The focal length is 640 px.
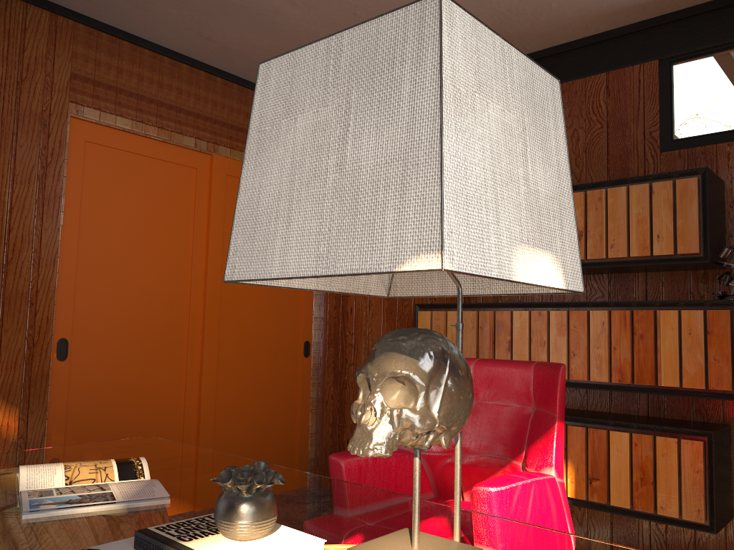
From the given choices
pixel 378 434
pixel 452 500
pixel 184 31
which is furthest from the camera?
pixel 184 31

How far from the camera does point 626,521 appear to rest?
2.94 m

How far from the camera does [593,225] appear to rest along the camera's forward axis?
2841 millimetres

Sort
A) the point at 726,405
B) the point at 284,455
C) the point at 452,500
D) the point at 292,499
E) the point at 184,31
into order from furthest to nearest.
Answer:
the point at 284,455
the point at 184,31
the point at 726,405
the point at 452,500
the point at 292,499

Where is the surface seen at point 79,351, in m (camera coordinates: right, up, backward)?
(-1.43, -0.38, -3.15)

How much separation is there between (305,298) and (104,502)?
9.53ft

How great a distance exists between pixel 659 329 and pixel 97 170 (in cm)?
277

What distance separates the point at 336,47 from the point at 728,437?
2671mm

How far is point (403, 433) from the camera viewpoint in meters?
0.72

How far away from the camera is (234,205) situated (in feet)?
12.7

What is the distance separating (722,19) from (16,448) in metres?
3.72

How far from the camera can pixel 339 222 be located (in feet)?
2.13

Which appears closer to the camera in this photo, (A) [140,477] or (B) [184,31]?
(A) [140,477]

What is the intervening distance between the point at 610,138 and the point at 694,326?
108 centimetres

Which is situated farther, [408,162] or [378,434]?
[378,434]

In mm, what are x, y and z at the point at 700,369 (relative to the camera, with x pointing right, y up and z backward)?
(1318, -372, -2512)

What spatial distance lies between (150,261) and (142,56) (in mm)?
1106

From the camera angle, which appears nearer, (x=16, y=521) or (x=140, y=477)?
(x=16, y=521)

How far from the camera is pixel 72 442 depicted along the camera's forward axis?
310 centimetres

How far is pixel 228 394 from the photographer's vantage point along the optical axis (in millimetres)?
3782

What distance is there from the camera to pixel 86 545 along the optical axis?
1.17 metres

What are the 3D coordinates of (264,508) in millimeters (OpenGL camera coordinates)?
(-163, -369, -1005)

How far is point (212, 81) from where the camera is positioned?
3.76m
